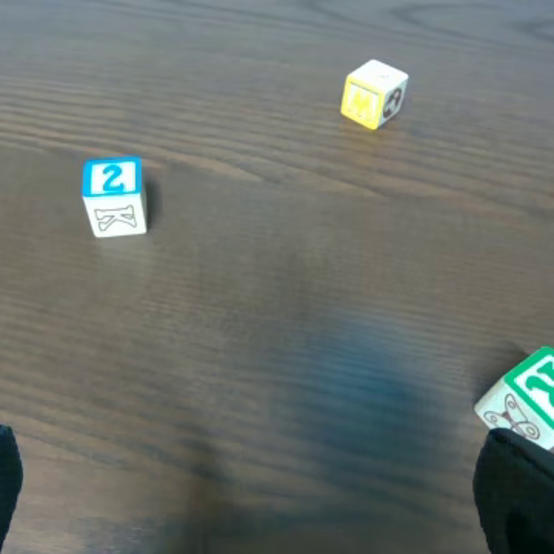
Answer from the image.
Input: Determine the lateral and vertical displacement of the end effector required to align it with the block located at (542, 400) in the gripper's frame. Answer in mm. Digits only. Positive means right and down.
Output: [115, 54]
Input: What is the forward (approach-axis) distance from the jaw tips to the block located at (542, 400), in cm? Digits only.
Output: 8.0
